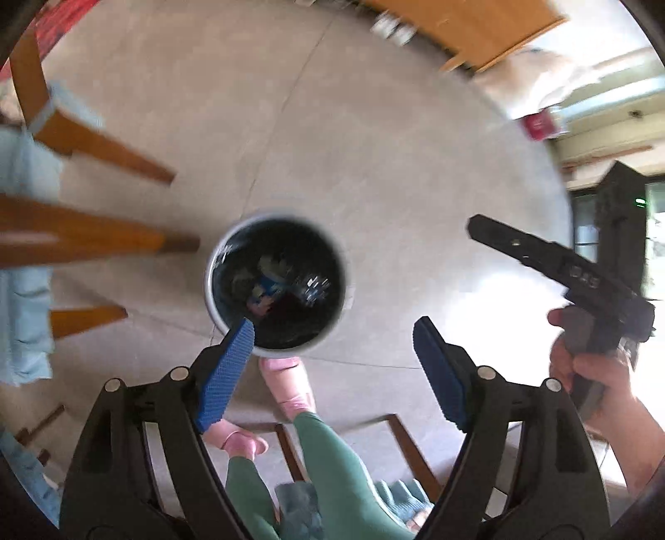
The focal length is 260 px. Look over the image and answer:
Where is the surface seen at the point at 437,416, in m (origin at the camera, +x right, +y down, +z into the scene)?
(0.367, 0.542, 0.725)

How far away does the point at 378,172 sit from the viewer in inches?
26.87

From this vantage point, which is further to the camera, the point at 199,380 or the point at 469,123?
the point at 469,123

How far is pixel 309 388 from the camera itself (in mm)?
544

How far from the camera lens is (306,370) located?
23.55 inches

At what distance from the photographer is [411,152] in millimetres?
716

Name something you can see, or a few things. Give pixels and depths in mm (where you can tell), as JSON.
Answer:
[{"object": "trash bin", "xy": [277, 291]}, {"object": "trousers", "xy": [341, 470]}, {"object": "floor", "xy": [374, 166], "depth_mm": 680}]

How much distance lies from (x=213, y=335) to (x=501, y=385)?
0.59 metres

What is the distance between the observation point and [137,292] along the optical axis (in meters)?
0.49

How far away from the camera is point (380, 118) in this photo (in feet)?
2.27

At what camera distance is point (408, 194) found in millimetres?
705

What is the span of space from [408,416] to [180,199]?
909 millimetres

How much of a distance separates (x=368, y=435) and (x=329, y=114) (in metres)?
0.95

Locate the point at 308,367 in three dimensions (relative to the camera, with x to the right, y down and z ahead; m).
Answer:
(-0.061, 0.265, 0.601)

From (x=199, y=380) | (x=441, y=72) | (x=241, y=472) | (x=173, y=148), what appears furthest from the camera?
(x=441, y=72)

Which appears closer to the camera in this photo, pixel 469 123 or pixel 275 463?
pixel 275 463

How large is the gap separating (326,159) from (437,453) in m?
1.10

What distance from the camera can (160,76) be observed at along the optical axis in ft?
1.67
